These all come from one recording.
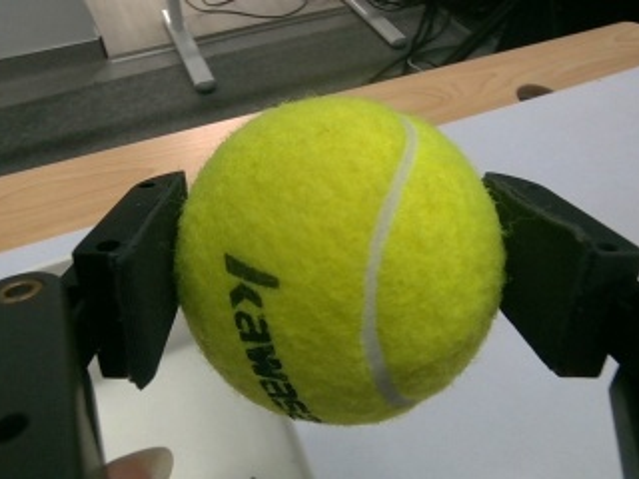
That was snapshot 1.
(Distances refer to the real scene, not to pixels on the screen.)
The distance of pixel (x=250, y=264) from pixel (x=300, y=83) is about 60 in.
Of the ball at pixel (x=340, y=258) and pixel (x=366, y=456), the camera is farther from pixel (x=366, y=456).
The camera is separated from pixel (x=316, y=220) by 3 in.
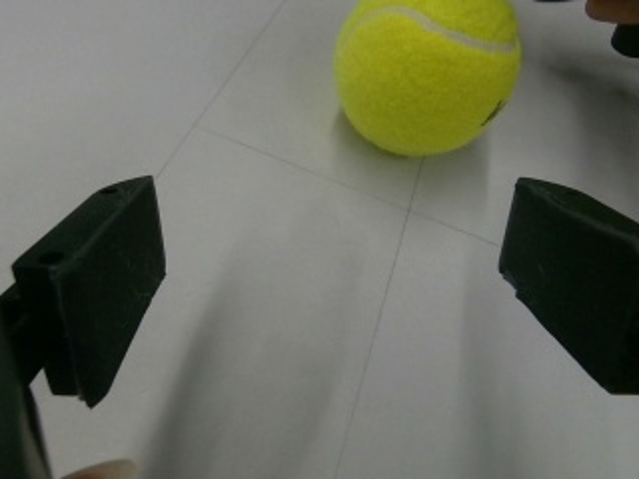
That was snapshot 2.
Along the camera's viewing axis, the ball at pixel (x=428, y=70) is 5 in out.
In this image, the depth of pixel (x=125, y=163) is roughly 6 in.
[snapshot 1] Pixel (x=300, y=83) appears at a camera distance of 59 in.
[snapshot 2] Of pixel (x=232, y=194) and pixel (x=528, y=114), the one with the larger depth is pixel (x=528, y=114).
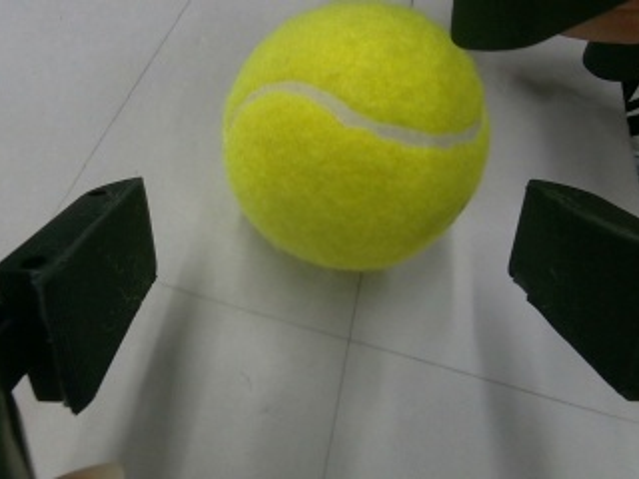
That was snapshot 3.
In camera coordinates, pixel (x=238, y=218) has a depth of 5 in.
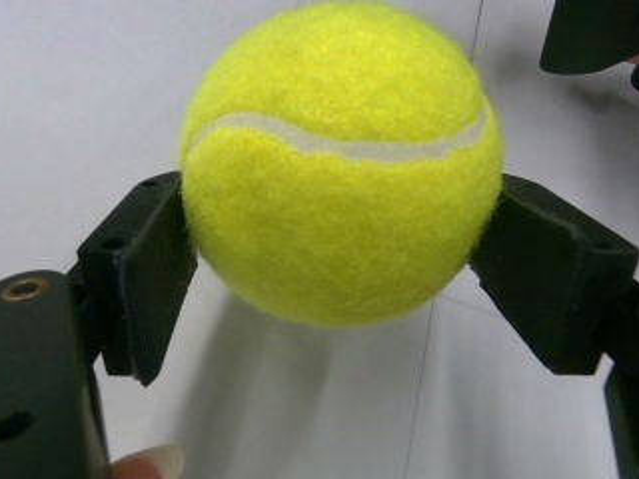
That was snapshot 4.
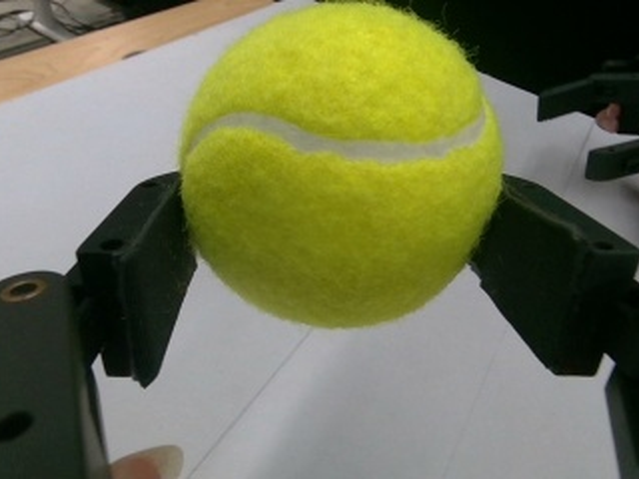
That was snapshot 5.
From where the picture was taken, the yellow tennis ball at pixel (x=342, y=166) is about 2 in away.
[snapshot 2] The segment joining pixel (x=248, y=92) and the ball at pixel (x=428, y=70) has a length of 3 in.
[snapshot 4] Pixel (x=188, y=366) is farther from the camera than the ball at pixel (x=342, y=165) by 3 in.
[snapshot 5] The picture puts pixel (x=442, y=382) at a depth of 9 in.
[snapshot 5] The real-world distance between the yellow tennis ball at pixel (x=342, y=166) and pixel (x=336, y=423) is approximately 7 in.
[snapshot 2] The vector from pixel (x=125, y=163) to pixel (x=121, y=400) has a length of 3 in.
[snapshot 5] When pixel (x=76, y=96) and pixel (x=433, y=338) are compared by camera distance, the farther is pixel (x=76, y=96).
